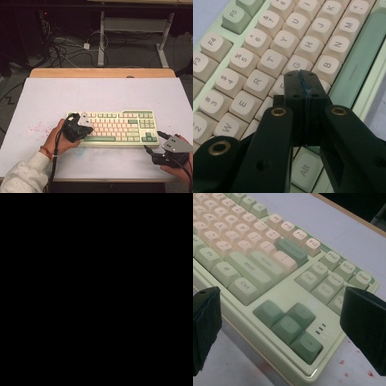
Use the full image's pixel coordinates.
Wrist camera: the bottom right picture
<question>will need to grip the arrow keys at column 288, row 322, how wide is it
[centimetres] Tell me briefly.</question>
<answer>The real width of the arrow keys at column 288, row 322 is roughly 1.7cm.</answer>
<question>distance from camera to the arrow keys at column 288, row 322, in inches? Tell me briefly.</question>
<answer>The camera is separated from the arrow keys at column 288, row 322 by 5.5in.</answer>
